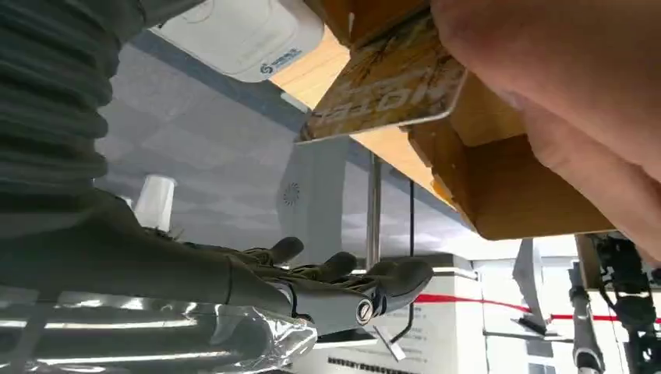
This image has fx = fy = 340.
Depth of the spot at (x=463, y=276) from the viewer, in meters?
That's 5.263 m.

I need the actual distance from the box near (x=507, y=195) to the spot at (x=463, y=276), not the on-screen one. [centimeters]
560.7 cm

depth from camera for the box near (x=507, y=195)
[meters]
0.195 m.

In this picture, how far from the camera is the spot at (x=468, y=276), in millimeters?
I'd say 5358 mm.

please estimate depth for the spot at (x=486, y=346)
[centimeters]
Estimated at 528.9 cm.

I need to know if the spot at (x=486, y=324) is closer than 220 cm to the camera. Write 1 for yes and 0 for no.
0

